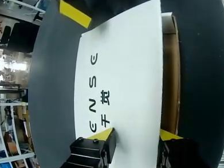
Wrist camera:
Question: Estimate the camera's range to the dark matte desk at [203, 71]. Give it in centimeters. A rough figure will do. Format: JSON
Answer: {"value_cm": 11}

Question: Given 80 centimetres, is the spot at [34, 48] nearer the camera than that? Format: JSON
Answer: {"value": true}

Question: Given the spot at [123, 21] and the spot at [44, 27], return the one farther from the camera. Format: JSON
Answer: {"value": "spot at [44, 27]"}

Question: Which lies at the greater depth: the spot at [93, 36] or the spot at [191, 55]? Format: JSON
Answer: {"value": "spot at [93, 36]"}

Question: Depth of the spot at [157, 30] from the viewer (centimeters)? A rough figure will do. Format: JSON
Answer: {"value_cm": 9}

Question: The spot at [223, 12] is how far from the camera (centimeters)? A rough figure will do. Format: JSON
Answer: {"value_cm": 9}

